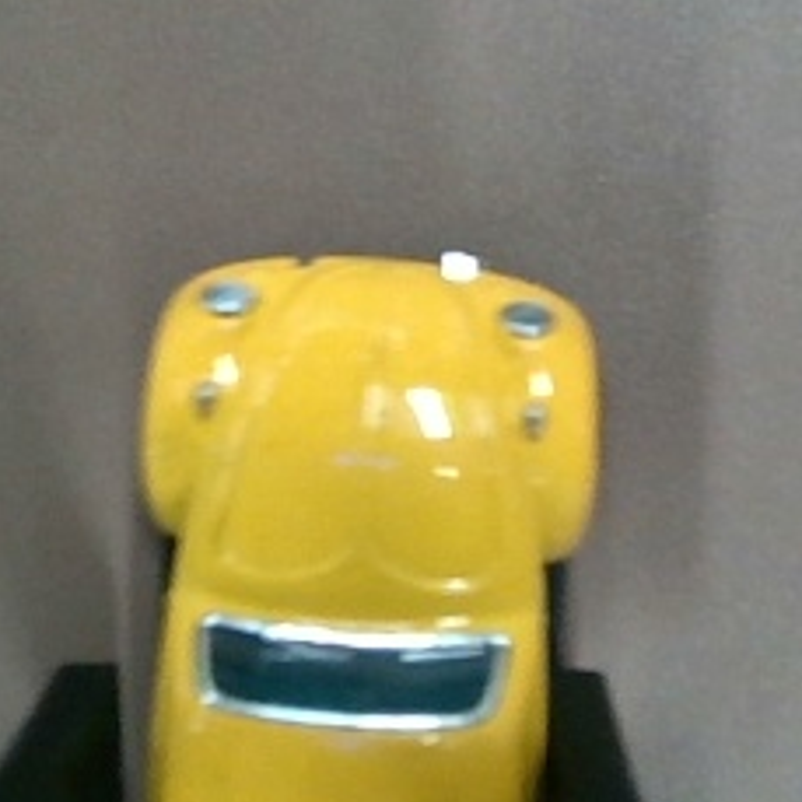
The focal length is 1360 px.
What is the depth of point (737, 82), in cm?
14.6
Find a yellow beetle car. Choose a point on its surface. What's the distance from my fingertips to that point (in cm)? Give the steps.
Where the fingertips would meet: pixel (332, 740), depth ≈ 16.4 cm
Yellow beetle car: pixel (369, 432), depth ≈ 12.5 cm
Forward = object depth − fingertip depth = 12.5 − 16.4 = -3.9 cm
Right of the fingertips ≈ 0.6 cm
Down from the fingertips ≈ -4.3 cm
Total distance = √(forward² + right² + down²) = √((-3.9)² + 0.6² + (-4.3)²) = 5.8 cm
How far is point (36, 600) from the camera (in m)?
0.150
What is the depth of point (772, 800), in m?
0.152
